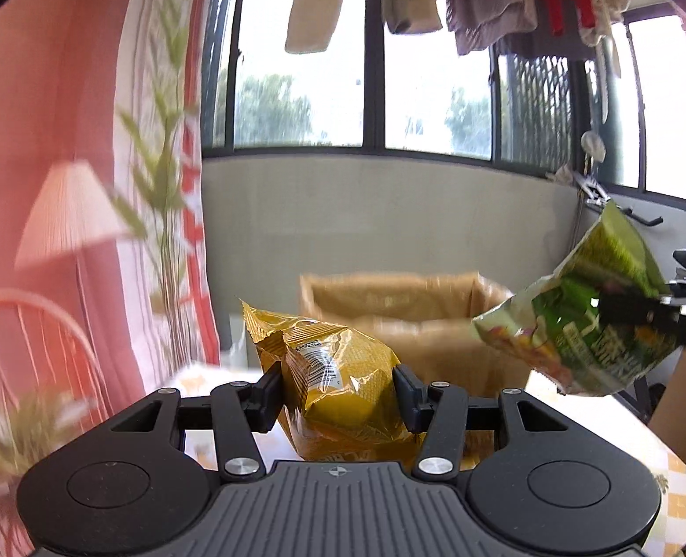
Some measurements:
- I want to know how far the spot at (203, 136) is from the camera.
- 4.9 feet
- What is the distance between the spot at (203, 136) and the spot at (492, 304), measured point to point?
- 5.3 feet
- Guess how far the spot at (343, 129) is from the lens.
- 5.2 feet
- Checking: how far is the spot at (343, 129) from the spot at (331, 221)?
- 1.7 feet
